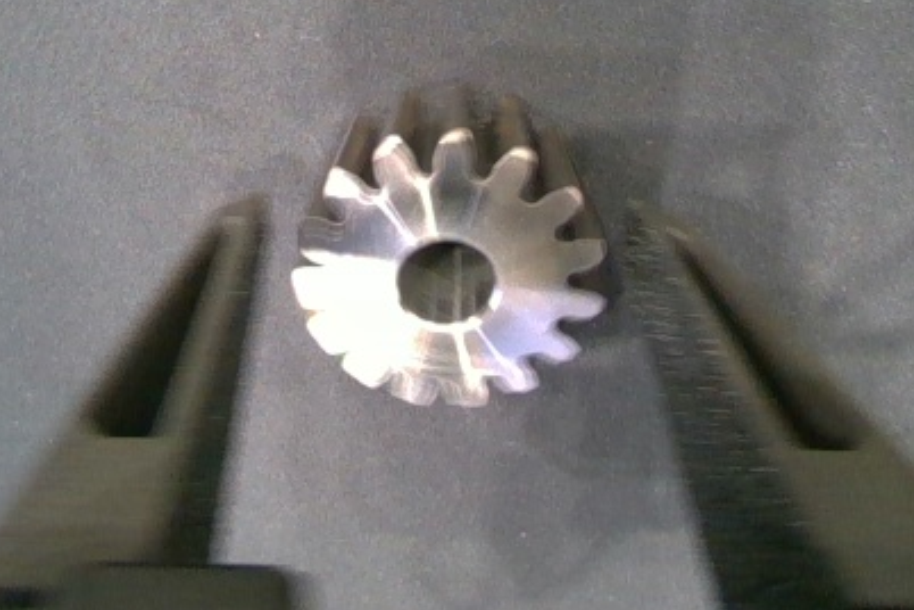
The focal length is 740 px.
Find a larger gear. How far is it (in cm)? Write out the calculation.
Pixel: (435, 292)
Edge pixels: (310, 266), (596, 266)
Size in pixels = 596 − 310 = 286 px
Real size ≈ 4.5 cm
Distance = focal length × real size / size in pixels = 740 × 4.5 / 286 = 11.6 cm
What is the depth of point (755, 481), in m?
0.079
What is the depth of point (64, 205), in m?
0.152
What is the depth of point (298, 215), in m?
0.147
